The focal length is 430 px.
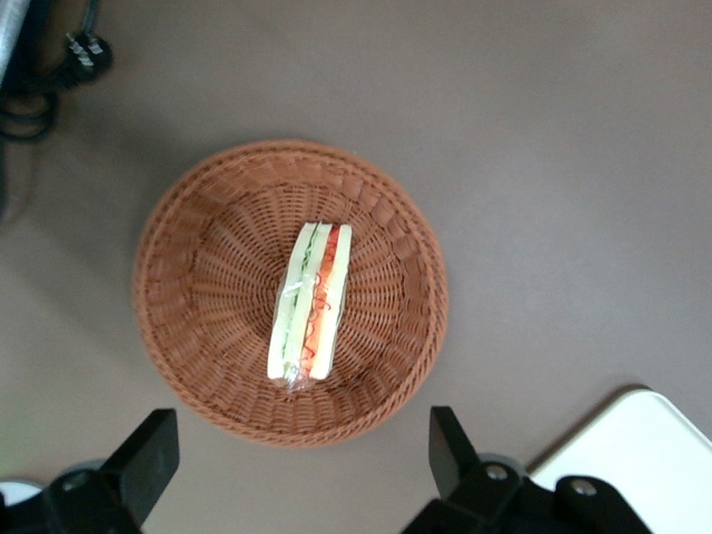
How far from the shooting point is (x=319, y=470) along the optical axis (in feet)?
1.613

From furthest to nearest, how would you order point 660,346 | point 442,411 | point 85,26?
point 660,346 → point 85,26 → point 442,411

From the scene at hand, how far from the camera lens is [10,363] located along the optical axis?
0.478m

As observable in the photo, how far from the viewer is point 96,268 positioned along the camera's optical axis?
0.455 metres

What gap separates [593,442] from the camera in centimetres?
47.3

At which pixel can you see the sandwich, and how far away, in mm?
[313,306], 356 mm

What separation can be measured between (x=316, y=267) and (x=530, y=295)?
8.97 inches

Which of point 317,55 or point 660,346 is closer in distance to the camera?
point 317,55

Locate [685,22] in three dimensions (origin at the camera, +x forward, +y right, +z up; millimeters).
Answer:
(395, 299, 229)

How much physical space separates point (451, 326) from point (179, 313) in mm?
282

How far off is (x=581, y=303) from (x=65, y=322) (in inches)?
21.76

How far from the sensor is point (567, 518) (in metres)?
0.094

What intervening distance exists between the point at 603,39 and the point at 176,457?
1.563 ft

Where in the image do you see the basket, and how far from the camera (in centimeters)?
(200, 279), 44.5 centimeters

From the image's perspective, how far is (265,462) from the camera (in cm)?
49.2

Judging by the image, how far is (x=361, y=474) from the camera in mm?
492

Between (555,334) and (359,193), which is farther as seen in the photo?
(555,334)

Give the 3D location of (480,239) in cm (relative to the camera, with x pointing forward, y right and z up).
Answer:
(43.8, 12.3, 3.3)

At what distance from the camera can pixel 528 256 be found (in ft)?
1.442
